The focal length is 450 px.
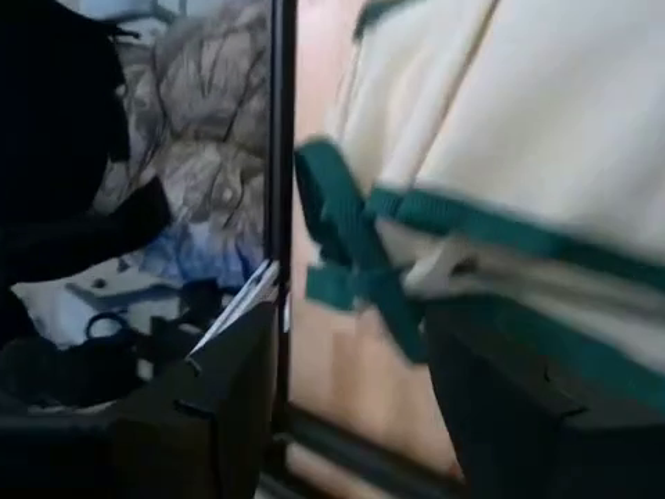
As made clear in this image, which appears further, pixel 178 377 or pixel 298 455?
pixel 298 455

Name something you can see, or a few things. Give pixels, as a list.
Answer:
- green handle strap (351, 264)

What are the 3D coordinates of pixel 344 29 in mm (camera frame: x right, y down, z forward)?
(7, -144, 295)

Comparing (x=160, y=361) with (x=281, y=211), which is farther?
(x=160, y=361)

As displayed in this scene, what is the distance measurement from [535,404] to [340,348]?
252 mm

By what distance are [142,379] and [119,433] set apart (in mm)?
510

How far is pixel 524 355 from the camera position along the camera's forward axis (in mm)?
79

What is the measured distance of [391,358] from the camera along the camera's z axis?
11.09 inches

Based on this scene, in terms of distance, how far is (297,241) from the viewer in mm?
336

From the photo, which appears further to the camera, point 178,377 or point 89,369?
point 89,369

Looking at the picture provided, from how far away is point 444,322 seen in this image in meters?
0.096

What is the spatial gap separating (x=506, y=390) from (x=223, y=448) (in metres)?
0.044

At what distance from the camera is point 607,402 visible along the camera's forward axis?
2.55 inches

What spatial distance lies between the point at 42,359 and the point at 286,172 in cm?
31.3

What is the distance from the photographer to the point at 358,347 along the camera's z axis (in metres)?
0.300

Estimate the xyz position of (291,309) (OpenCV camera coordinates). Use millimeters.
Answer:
(-32, 46, 344)

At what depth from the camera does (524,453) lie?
2.65 inches

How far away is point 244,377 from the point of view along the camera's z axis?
73 mm
